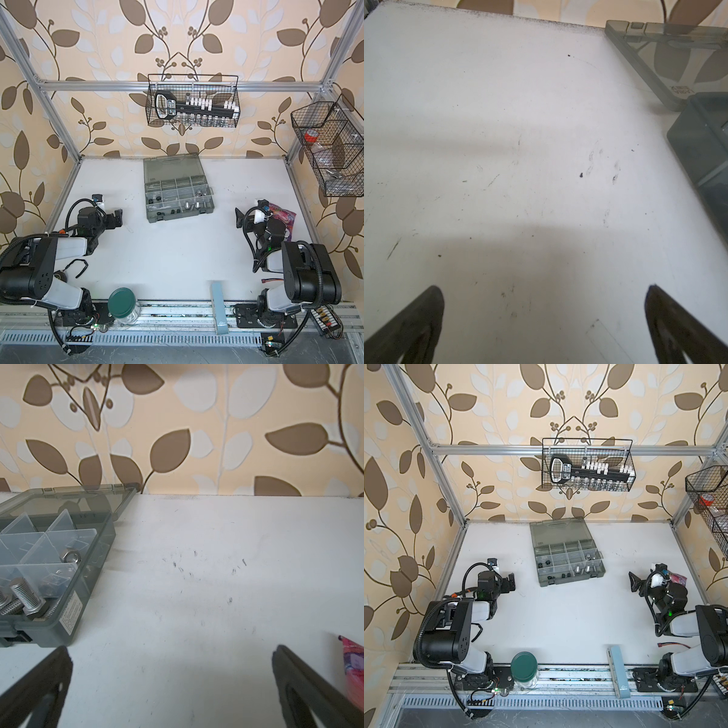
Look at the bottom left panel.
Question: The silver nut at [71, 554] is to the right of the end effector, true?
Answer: No

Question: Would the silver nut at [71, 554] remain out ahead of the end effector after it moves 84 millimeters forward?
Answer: Yes

